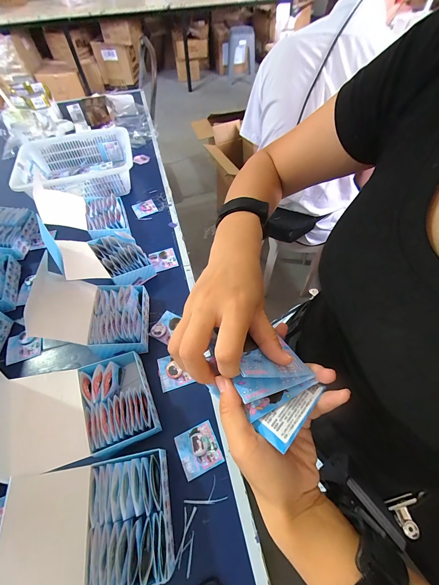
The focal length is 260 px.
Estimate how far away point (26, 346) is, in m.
0.56
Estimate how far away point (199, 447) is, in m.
0.43
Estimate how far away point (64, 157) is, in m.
0.78
